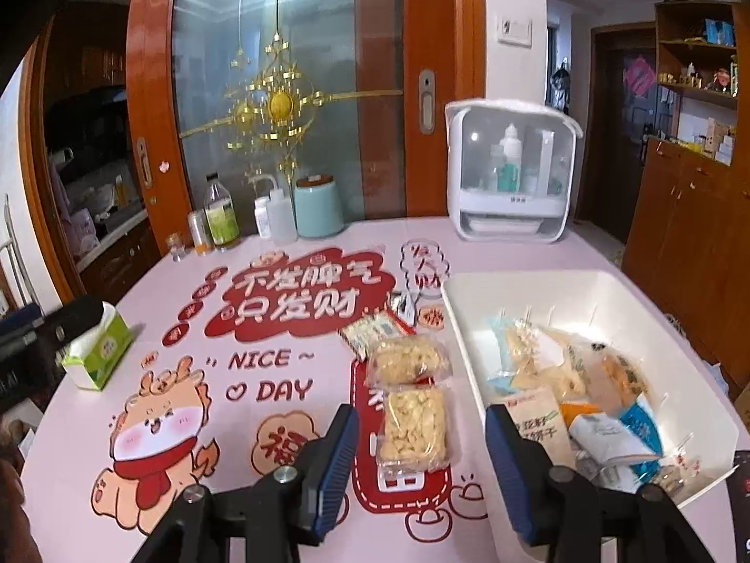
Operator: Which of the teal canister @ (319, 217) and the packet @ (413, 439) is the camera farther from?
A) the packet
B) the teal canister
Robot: B
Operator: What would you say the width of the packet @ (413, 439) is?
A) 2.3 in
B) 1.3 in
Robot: A
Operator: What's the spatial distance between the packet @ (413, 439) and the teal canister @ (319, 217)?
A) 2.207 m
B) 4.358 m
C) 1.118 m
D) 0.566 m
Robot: D
